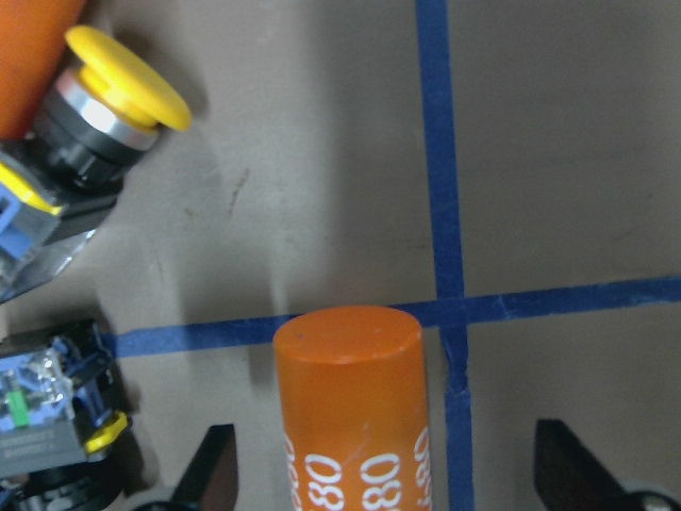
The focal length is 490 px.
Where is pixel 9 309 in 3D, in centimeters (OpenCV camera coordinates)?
(-11.8, 1.8, 17.3)

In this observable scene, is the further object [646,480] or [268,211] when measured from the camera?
[646,480]

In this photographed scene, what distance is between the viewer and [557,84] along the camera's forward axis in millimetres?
162

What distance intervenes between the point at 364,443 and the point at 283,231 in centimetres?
7.4

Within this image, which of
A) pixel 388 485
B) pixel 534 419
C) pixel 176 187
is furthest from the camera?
pixel 534 419

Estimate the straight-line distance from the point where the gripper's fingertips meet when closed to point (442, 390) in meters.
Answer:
0.034

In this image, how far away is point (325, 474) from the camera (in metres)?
0.142

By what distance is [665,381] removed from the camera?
0.185 metres

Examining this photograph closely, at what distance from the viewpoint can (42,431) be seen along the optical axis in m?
0.151

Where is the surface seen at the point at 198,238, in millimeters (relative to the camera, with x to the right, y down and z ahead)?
(-50, -6, 169)

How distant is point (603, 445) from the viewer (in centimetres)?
19.0

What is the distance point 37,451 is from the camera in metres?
0.152

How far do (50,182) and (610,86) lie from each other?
0.174 metres

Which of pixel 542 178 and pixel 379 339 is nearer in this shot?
pixel 379 339

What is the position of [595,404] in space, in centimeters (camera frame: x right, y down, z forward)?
(9.5, 5.5, 18.6)

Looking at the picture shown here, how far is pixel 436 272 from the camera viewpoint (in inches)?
6.85

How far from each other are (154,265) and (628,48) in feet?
0.570

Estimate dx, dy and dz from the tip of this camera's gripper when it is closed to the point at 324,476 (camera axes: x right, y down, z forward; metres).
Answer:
(-0.018, 0.006, -0.018)

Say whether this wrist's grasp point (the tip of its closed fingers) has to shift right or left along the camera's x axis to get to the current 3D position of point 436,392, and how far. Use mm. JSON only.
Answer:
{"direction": "right", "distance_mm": 22}

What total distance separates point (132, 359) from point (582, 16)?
0.192 metres

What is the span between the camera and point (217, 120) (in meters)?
0.162

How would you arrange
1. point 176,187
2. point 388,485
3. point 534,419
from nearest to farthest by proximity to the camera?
point 388,485
point 176,187
point 534,419

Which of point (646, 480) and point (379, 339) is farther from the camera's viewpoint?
point (646, 480)

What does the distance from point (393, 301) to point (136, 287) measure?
0.296 ft

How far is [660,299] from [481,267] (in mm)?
67

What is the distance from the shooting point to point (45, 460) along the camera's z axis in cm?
15.2

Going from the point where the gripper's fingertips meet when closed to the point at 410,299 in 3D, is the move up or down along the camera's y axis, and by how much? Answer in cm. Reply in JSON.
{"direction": "up", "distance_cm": 4.2}
